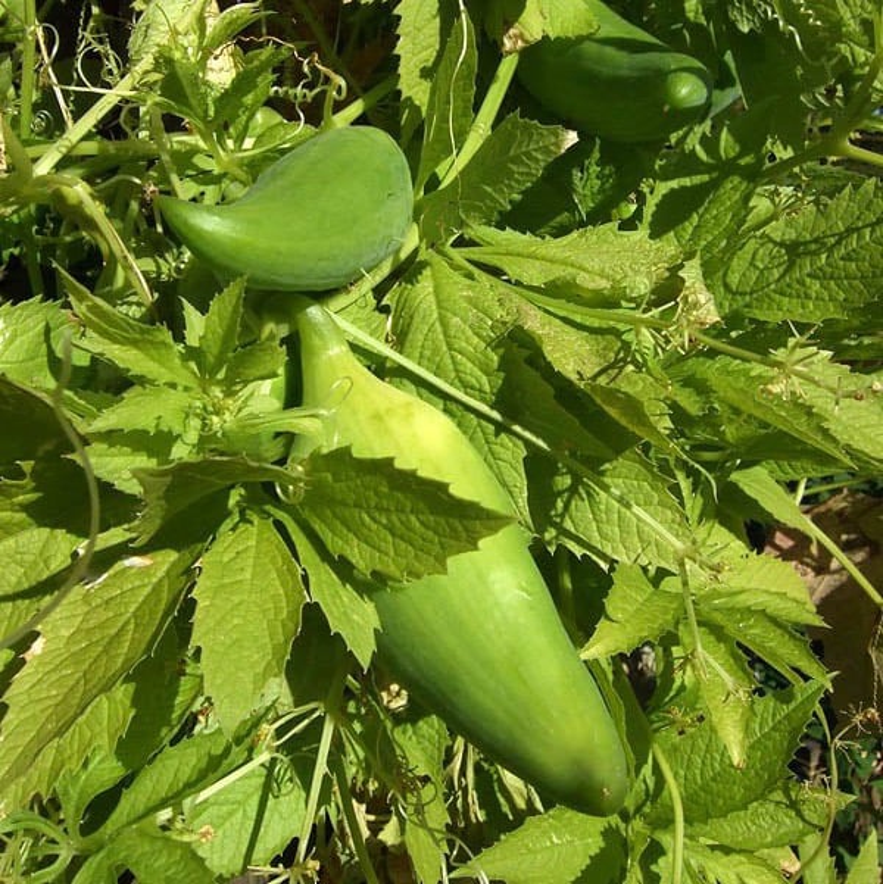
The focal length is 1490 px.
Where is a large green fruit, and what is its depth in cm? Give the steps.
Location: (474, 605)
Edges: (311, 309), (589, 812)
Span in pixels = √((589 − 311)² + (812 − 309)²) = 575 px
True span ≈ 14.5 cm
Distance from the camera = focal length × true span / span in pixels = 1490 × 14.5 / 575 = 37.6 cm
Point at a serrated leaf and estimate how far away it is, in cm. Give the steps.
Location: (459, 358)
Edges: (427, 255), (524, 517)
Span in pixels = √((524 − 427)² + (517 − 255)²) = 279 px
True span ≈ 7.6 cm
Distance from the camera = focal length × true span / span in pixels = 1490 × 7.6 / 279 = 40.6 cm
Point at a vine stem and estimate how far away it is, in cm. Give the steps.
Location: (518, 434)
Edges: (336, 316), (695, 555)
Span in pixels = √((695 − 336)² + (555 − 316)²) = 431 px
True span ≈ 11.6 cm
Distance from the camera = focal length × true span / span in pixels = 1490 × 11.6 / 431 = 40.1 cm
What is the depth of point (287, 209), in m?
0.367
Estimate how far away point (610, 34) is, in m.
0.430
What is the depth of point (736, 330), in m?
0.451
